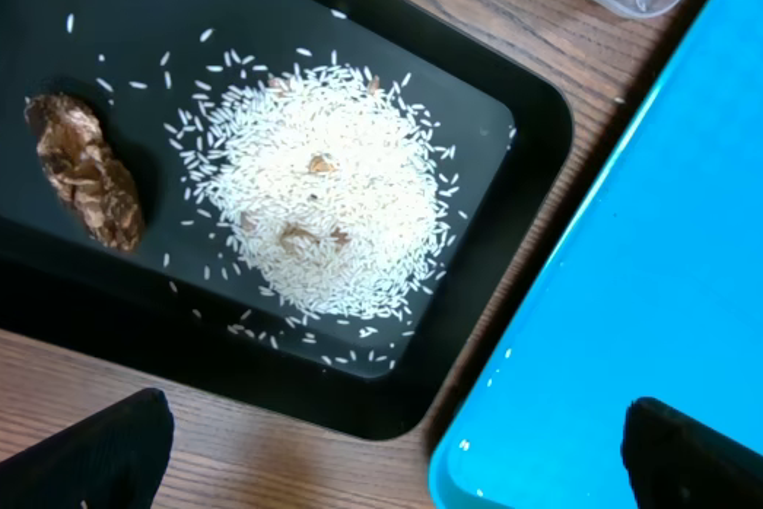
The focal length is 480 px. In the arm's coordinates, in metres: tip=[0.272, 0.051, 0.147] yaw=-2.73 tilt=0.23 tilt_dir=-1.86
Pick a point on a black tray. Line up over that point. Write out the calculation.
Black tray: pixel (24, 276)
Where the gripper would land: (353, 235)
Offset right in the image ≈ -0.153 m
Offset up in the image ≈ -0.015 m
Image right, in the arm's axes = (cos(yaw), sin(yaw)) = (cos(-2.73), sin(-2.73)) = (-0.916, -0.400)
Image up, in the arm's axes = (-sin(yaw), cos(yaw)) = (0.400, -0.916)
Move = offset right × image right + offset up × image up = -0.153 × (-0.916, -0.400) + (-0.015) × (0.400, -0.916) = (0.134, 0.075) m
Target = tip + move = (0.272, 0.051) + (0.134, 0.075) = (0.406, 0.126) m
Length of the move = √(0.134² + 0.075²) = 0.154 m
Lined up before moving (within 0.02 m)? 0.154 ≥ 0.02, so no
